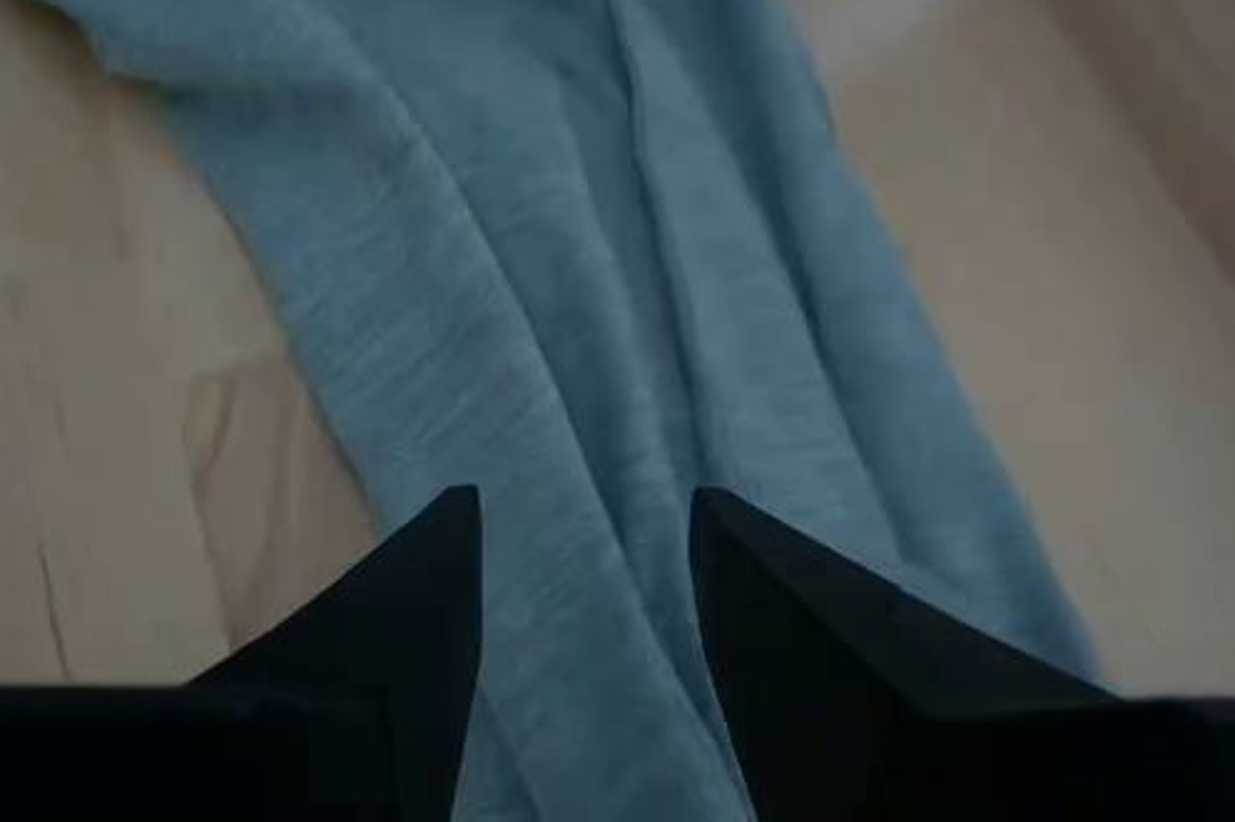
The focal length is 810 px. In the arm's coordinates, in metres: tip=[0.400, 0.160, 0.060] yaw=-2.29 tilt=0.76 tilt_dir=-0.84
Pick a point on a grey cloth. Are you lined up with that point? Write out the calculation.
Grey cloth: at (499, 113)
Where the gripper would land, going straight down: (527, 579)
Gap right in the image: about -0.007 m
Gap up in the image: about 0.116 m
Image right, in the arm's axes = (cos(yaw), sin(yaw)) = (cos(-2.29), sin(-2.29)) = (-0.659, -0.752)
Image up, in the arm's axes = (-sin(yaw), cos(yaw)) = (0.752, -0.659)
Move = gap right * image right + gap up * image up = -0.007 * (-0.659, -0.752) + 0.116 * (0.752, -0.659) = (0.092, -0.071) m
Target = tip + move = (0.400, 0.160) + (0.092, -0.071) = (0.492, 0.089) m
Distance to move = sqrt(0.092^2 + (-0.071)^2) = 0.116 m
Lined up (within 0.02 m)? 0.116 >= 0.02, so no
